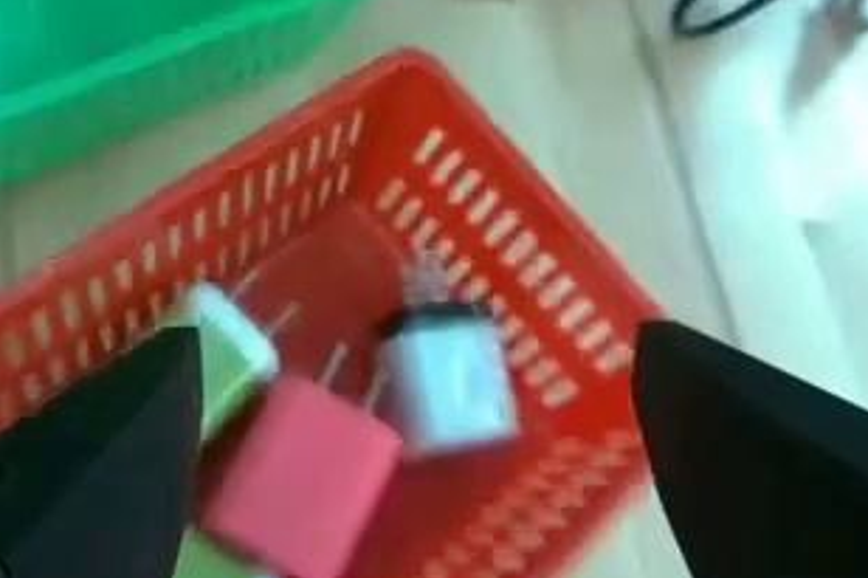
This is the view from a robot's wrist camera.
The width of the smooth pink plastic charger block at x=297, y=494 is 1.3in.
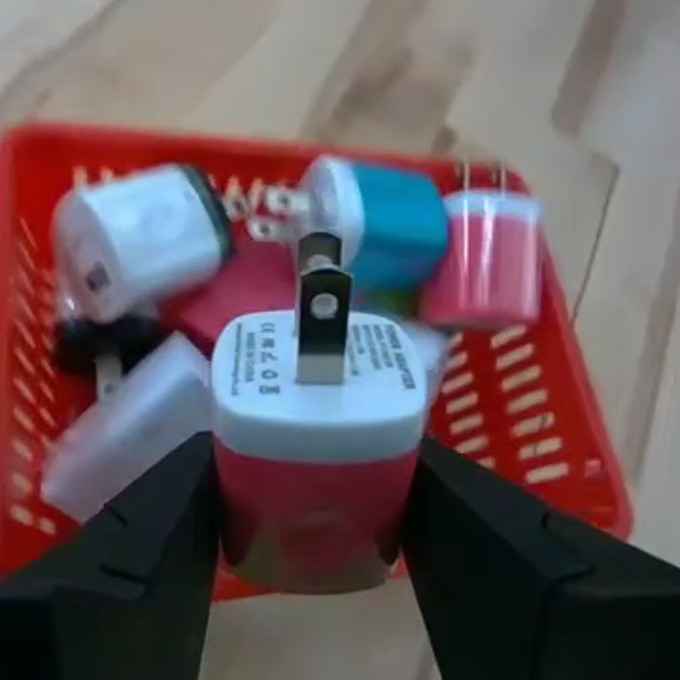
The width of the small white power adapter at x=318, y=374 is 1.1in.
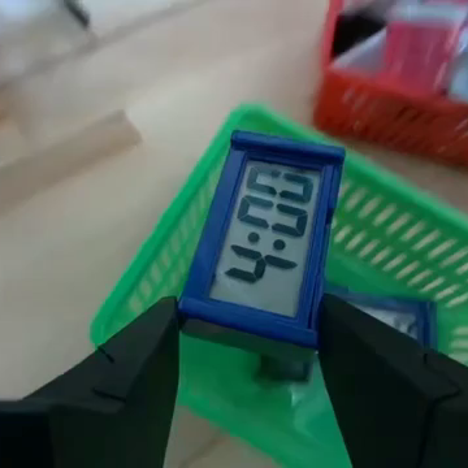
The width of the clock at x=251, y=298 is 1.3in.
